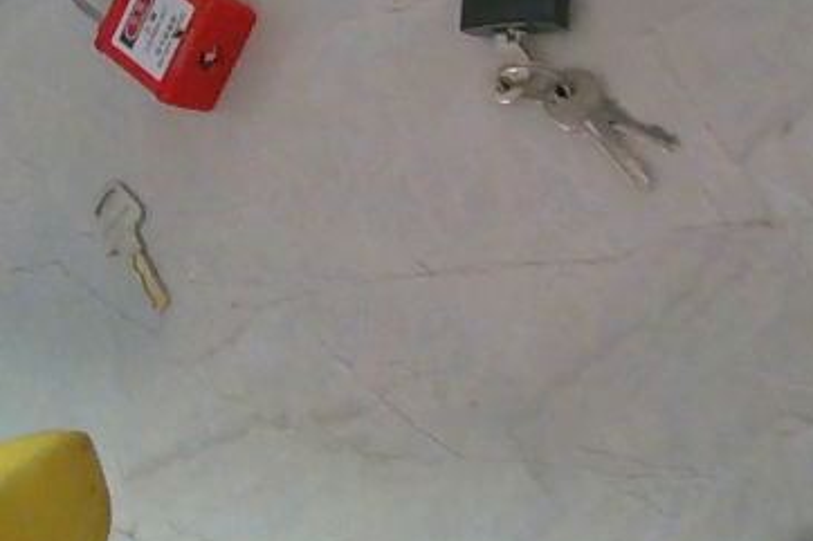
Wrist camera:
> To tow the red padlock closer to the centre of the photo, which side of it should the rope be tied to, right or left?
Right
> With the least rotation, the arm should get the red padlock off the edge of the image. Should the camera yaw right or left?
Right
